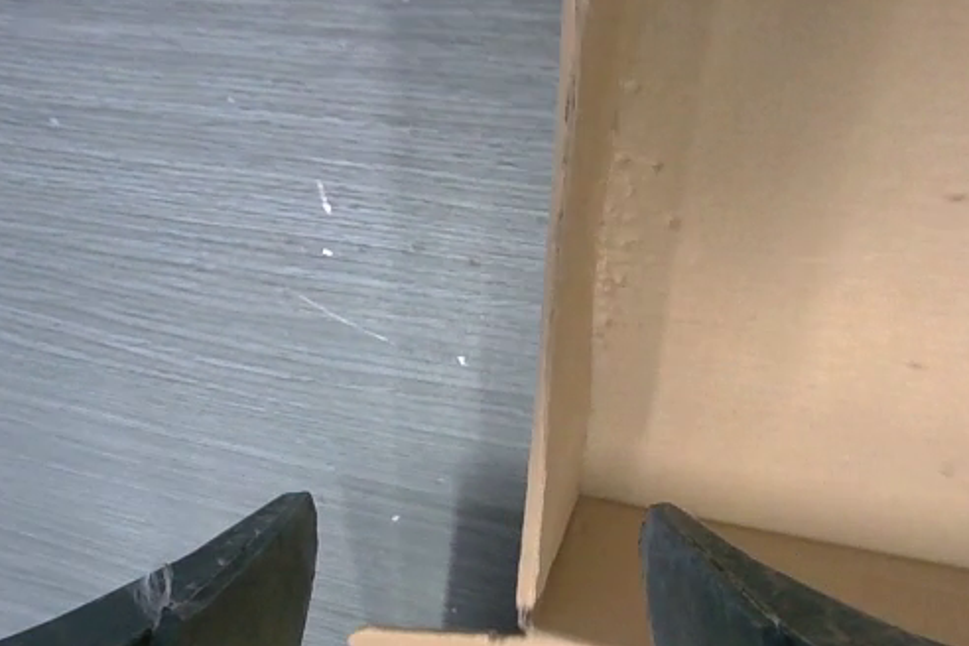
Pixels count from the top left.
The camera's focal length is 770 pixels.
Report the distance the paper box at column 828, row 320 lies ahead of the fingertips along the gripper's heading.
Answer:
About 0.074 meters
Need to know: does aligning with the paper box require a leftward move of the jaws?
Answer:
No
